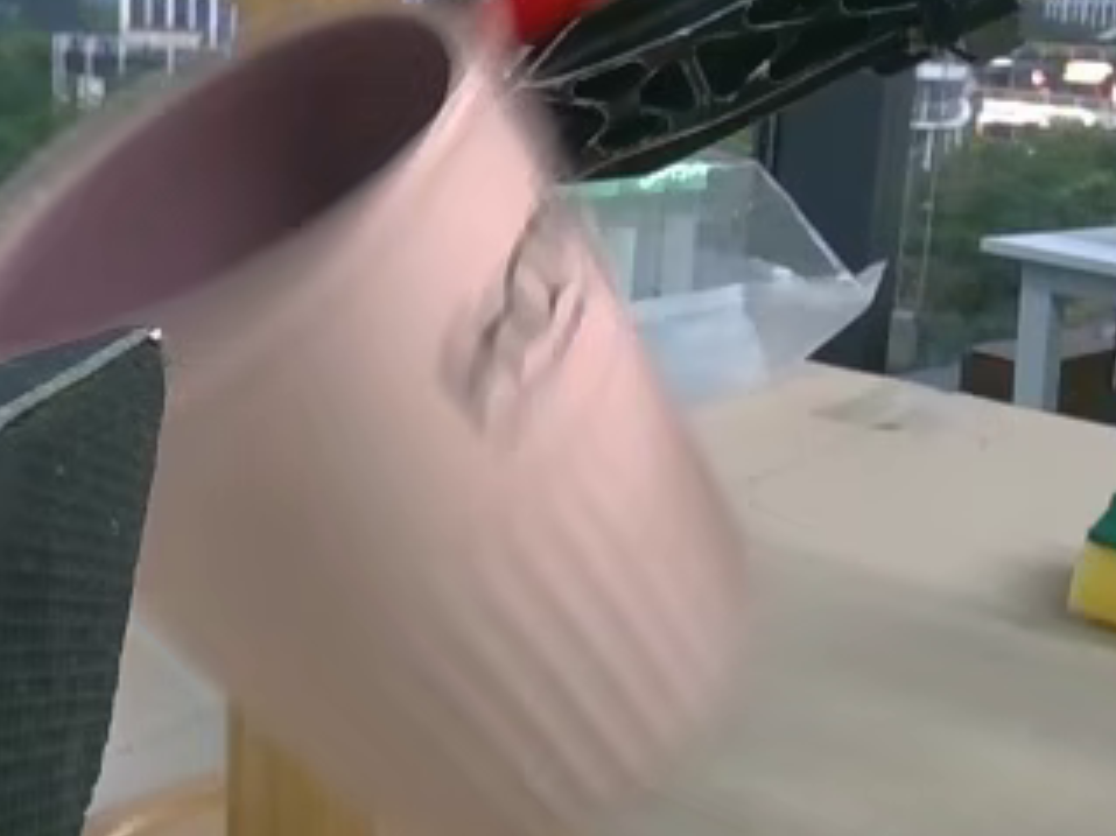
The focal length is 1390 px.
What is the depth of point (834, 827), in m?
0.328
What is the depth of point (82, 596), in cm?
8.3
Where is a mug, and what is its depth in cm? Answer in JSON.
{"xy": [390, 393], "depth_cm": 15.2}
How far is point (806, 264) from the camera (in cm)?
74.5
